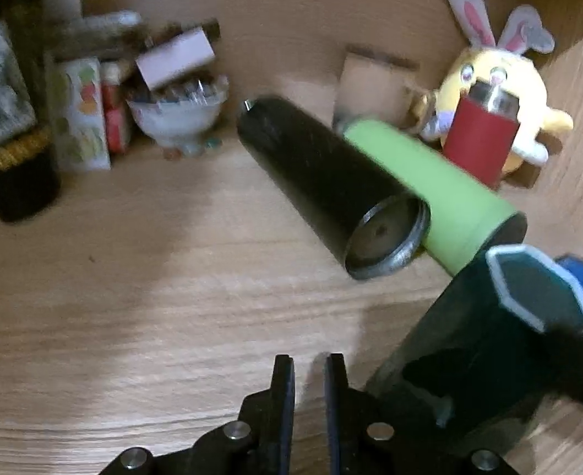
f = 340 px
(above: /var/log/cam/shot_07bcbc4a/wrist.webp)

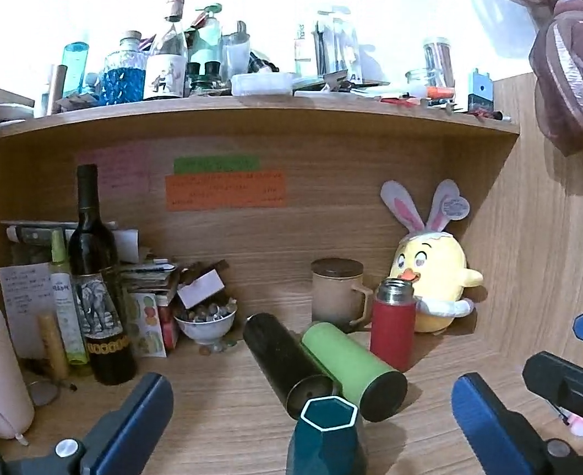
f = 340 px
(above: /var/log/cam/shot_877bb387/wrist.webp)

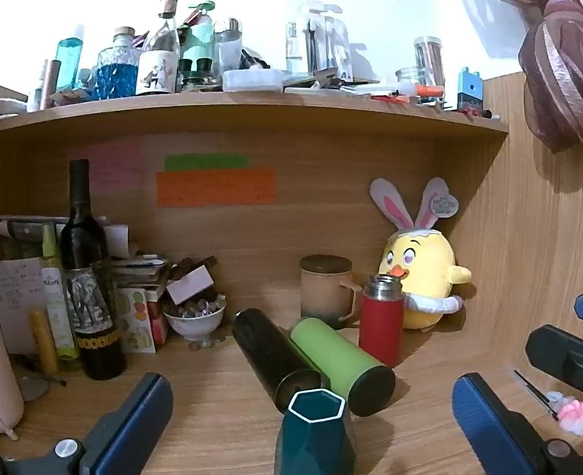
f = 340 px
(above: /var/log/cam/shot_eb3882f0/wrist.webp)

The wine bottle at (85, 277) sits 367 mm from the camera.
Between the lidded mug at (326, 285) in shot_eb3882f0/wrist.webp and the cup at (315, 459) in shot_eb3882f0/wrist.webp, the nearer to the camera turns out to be the cup.
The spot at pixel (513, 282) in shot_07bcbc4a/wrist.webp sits 84 mm from the camera.
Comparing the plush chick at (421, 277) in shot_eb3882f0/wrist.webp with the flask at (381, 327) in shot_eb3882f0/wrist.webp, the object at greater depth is the plush chick.
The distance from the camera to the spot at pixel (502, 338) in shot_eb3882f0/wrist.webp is 447 mm.
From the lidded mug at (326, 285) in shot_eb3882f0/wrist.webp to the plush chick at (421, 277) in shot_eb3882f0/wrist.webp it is 158 mm.
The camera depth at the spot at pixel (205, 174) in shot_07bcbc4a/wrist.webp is 292 mm.
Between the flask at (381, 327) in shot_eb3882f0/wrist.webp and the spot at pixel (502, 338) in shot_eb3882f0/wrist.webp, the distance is 220 mm.
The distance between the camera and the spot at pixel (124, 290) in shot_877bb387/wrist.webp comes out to 451 mm.
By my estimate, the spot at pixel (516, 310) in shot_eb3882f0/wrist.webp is 419 mm from the camera.
